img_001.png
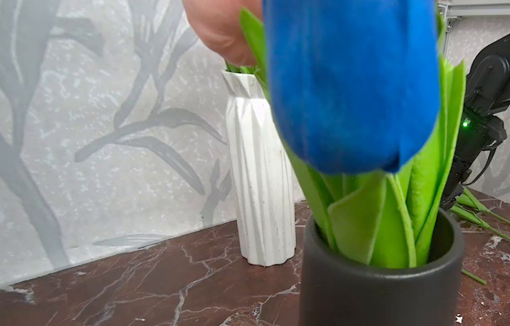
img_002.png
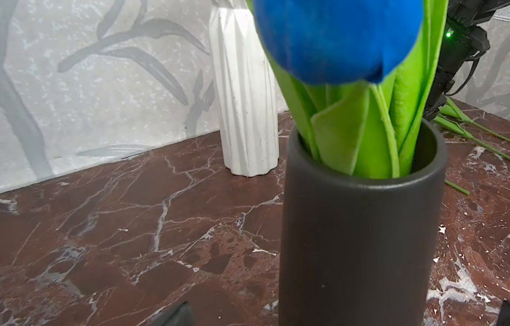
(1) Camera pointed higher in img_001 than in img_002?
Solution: Yes
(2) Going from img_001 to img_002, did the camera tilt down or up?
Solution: Down
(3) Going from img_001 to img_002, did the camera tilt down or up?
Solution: Down
